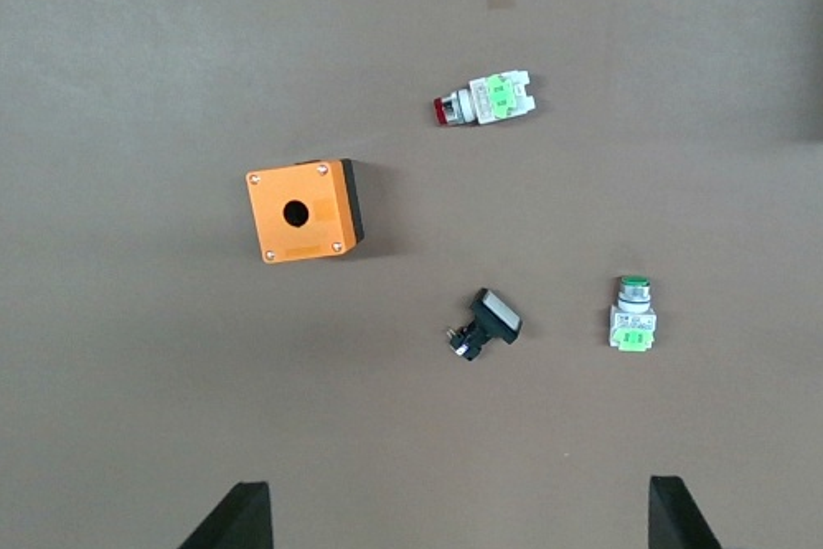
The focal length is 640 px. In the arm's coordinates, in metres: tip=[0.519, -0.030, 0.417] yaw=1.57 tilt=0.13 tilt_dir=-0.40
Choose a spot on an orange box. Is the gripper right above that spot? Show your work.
Orange box: pixel (304, 205)
Where the gripper would land: (517, 220)
Gap right in the picture ≈ -0.173 m
Gap up in the picture ≈ 0.024 m
Picture right, in the arm's axes = (cos(yaw), sin(yaw)) = (cos(1.57), sin(1.57)) = (0.001, 1.000)
Picture up, in the arm's axes = (-sin(yaw), cos(yaw)) = (-1.000, 0.001)
Move = gap right × picture right + gap up × picture up = -0.173 × (0.001, 1.000) + 0.024 × (-1.000, 0.001) = (-0.024, -0.173) m
Goal = tip + move = (0.519, -0.030) + (-0.024, -0.173) = (0.495, -0.203) m
Distance to move = √((-0.024)² + (-0.173)²) = 0.175 m
Lined up (within 0.02 m)? 0.175 ≥ 0.02, so no
